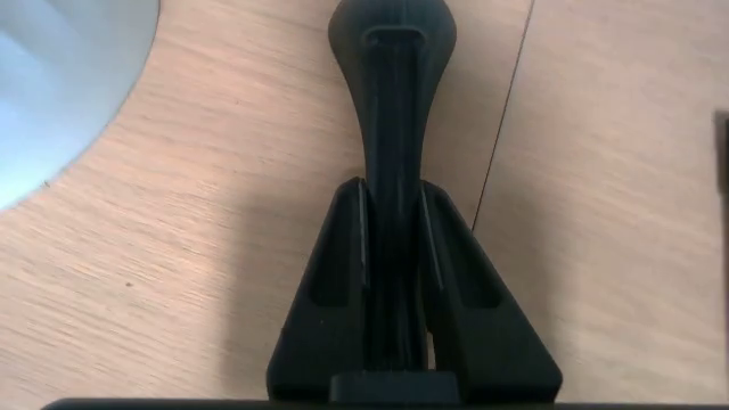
**Question:** Check whether the distance from the camera to the point at [255, 120] exceeds 30 cm. Answer yes or no.
**Answer:** no

**Question:** Check whether the distance from the camera to the point at [514, 136] exceeds 21 cm. Answer yes or no.
**Answer:** no

**Question:** Check whether the distance from the camera to the point at [99, 189] exceeds 7 cm. Answer yes or no.
**Answer:** yes

**Question:** Check whether the distance from the camera to the point at [26, 301] exceeds 5 cm. Answer yes or no.
**Answer:** yes

**Question:** Check whether the distance from the camera to the point at [677, 239] exceeds 7 cm. Answer yes or no.
**Answer:** yes

**Question:** Check whether the distance from the camera to the point at [437, 161] exceeds 8 cm. Answer yes or no.
**Answer:** yes

**Question:** Tell me how far into the scene the point at [248, 71] sits, measured from the camera. (in centimetres) Tell me briefly.
**Answer:** The depth is 13.9 cm.

**Question:** Please determine how far apart the point at [255, 120] and the point at [437, 161] are. (in centimetres) Tell me briefly.
**Answer:** It's about 6.9 cm.

